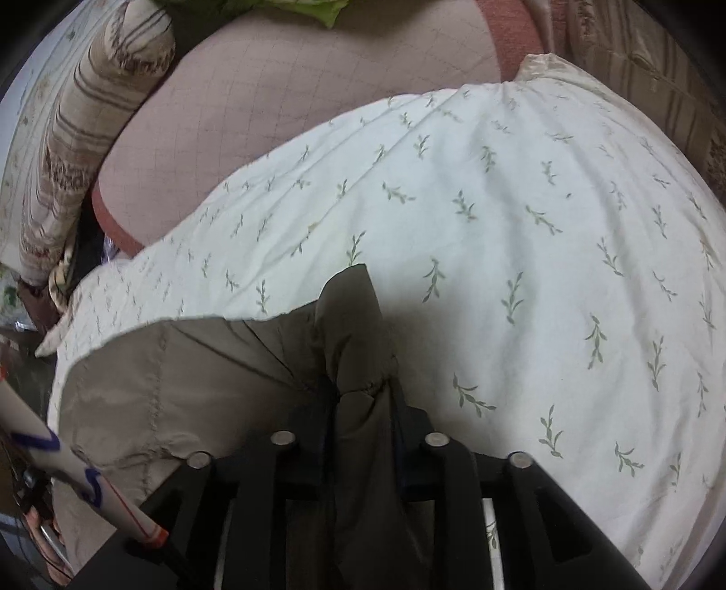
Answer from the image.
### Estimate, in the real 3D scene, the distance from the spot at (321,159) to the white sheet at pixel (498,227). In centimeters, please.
17.8 centimeters

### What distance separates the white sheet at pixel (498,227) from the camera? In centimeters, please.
14.4 centimeters

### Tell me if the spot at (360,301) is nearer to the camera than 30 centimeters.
yes

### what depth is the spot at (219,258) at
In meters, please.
0.241 meters

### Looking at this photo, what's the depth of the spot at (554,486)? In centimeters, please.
5.2 centimeters

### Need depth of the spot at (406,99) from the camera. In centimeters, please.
23.8 centimeters

